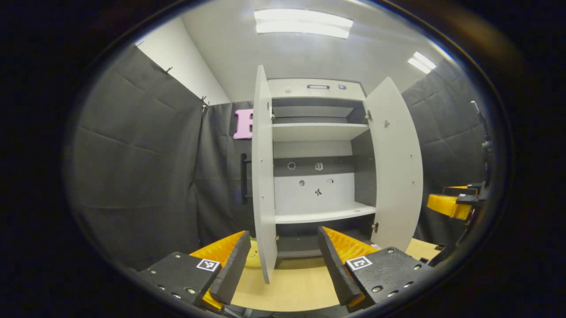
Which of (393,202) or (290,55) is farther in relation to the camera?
(290,55)

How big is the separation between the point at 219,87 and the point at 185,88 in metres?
1.58

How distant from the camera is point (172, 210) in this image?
0.69 m

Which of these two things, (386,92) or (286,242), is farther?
(286,242)

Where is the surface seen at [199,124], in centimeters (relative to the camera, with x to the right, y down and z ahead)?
(-78.3, -40.2, 112.8)

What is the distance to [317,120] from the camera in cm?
90.2

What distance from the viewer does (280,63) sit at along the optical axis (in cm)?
181.0

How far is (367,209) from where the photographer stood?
1.955 feet

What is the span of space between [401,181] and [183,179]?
50.83 inches

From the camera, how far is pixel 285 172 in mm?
866

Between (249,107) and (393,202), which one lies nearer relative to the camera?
(393,202)

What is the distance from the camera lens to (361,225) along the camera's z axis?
27.47 inches

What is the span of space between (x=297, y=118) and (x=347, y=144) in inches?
15.38

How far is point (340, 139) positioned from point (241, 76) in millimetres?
2325

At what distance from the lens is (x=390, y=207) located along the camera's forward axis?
447mm

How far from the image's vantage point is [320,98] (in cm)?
62.7

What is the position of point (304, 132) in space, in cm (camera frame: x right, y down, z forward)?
(11.7, -17.3, 70.8)

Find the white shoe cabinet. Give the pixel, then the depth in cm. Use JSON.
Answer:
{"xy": [315, 88], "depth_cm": 63.0}
